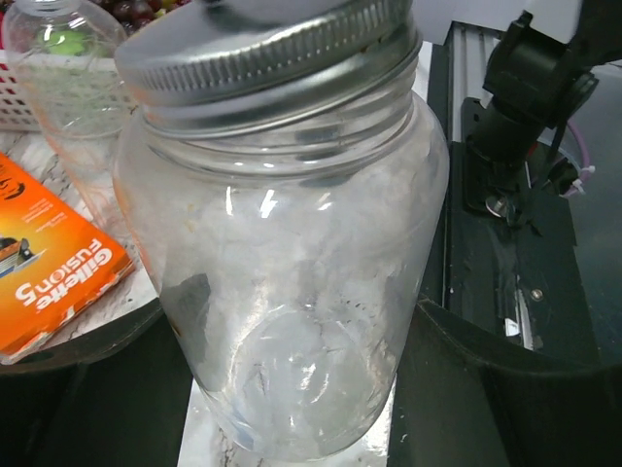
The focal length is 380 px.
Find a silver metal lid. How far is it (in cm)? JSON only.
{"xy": [221, 68], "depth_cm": 5.0}
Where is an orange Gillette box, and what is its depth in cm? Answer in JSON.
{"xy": [59, 262], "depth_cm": 27.9}
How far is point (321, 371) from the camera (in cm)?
8.7
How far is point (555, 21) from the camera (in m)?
0.31
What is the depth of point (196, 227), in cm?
6.2
